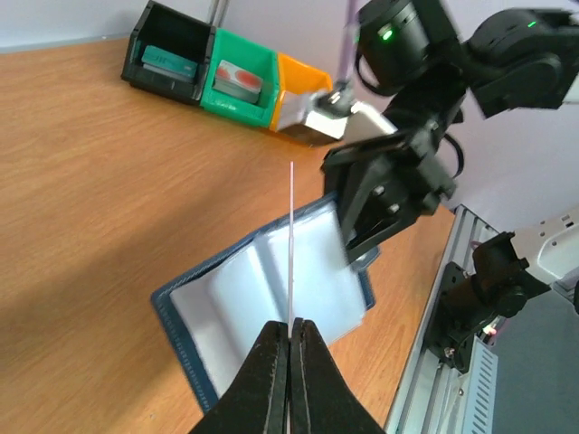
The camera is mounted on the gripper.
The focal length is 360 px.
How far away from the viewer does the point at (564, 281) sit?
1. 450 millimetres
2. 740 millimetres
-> 2.
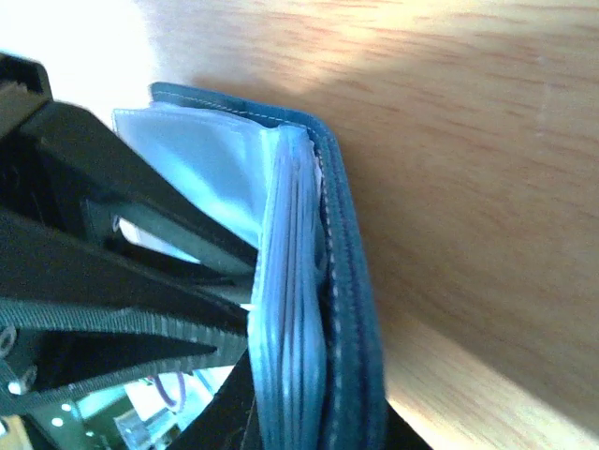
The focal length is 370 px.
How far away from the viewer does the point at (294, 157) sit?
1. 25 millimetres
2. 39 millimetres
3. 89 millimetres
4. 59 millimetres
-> 3.
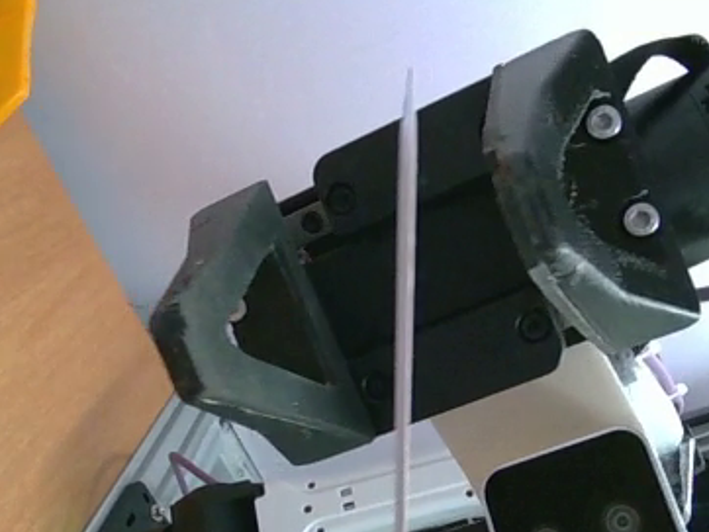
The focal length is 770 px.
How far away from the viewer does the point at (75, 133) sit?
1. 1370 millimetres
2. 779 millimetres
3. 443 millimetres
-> 2.
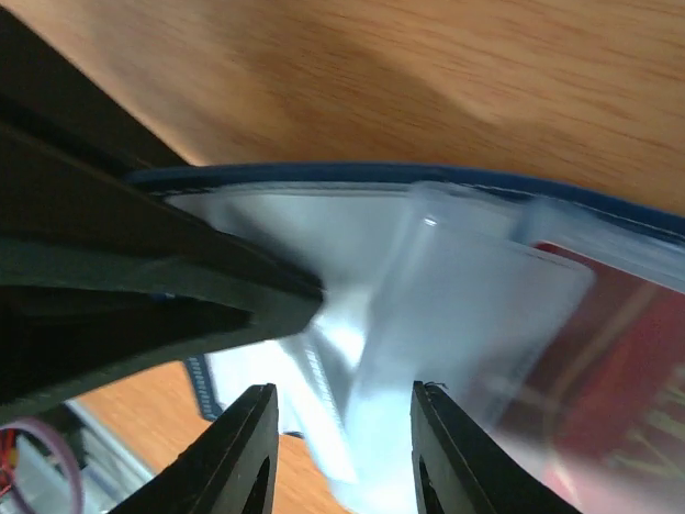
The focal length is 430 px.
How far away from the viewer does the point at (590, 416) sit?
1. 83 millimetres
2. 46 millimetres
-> 1.
